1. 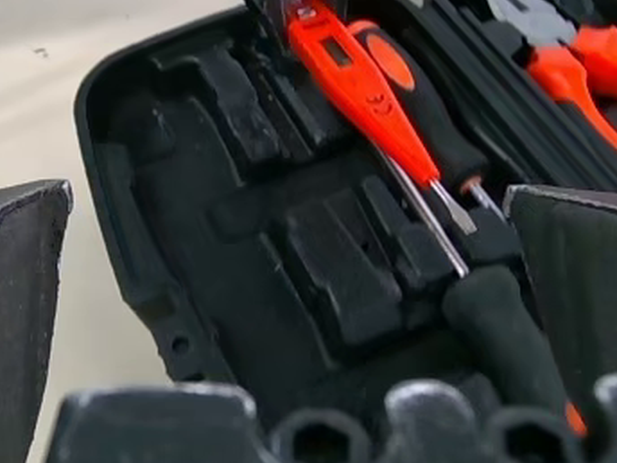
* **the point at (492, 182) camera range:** 24.8 centimeters
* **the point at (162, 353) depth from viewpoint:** 20.2 centimeters
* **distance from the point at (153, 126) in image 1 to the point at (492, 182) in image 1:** 12.4 centimeters
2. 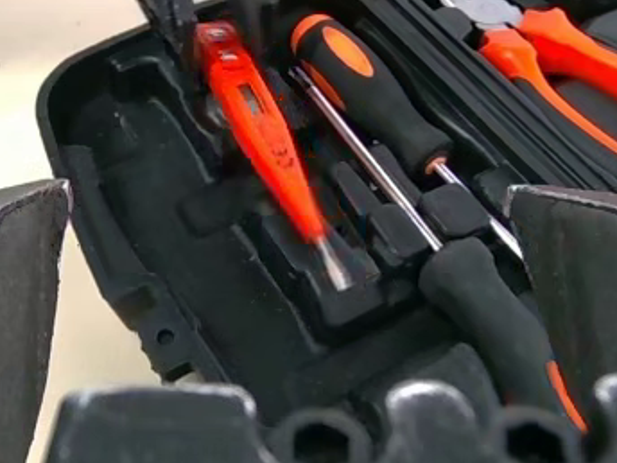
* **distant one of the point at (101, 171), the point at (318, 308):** The point at (101, 171)
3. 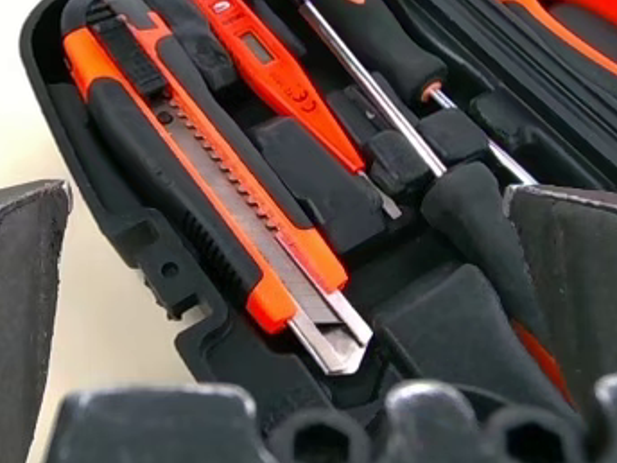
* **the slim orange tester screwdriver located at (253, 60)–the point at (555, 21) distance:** 10.8 centimeters
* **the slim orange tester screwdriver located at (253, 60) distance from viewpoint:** 24.3 centimeters
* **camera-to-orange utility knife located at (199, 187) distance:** 21.0 centimeters
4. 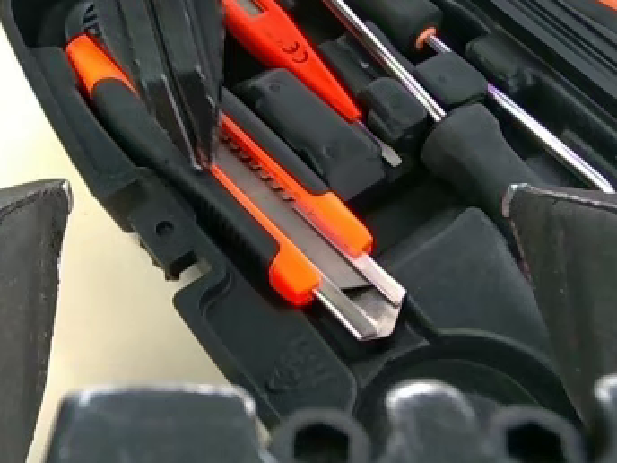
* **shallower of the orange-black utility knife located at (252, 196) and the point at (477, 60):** The orange-black utility knife located at (252, 196)
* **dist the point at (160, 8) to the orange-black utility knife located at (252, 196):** 5.7 centimeters
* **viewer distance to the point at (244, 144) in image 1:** 25.3 centimeters
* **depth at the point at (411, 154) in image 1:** 24.0 centimeters
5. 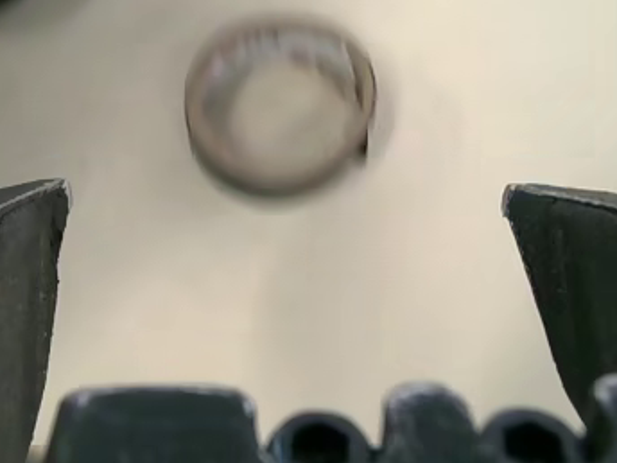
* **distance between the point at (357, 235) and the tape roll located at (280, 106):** 4.3 centimeters
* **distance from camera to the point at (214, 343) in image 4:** 17.6 centimeters
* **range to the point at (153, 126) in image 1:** 26.5 centimeters
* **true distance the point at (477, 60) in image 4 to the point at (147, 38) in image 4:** 11.0 centimeters
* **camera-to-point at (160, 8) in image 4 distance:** 17.4 centimeters
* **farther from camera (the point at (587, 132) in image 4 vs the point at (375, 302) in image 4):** The point at (587, 132) in image 4
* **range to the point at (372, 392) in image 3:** 19.6 centimeters
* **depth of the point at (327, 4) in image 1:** 26.1 centimeters
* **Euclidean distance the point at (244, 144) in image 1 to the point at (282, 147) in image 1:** 1.5 centimeters
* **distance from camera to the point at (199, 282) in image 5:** 18.9 centimeters
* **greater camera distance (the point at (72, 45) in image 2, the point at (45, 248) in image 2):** The point at (72, 45) in image 2
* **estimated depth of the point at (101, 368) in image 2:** 22.3 centimeters
